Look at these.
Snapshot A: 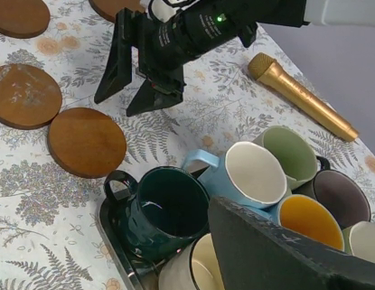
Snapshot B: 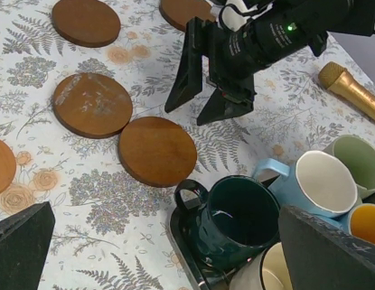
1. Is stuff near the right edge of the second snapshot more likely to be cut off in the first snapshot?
No.
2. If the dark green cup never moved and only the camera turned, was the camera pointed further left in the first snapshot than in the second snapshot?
No.
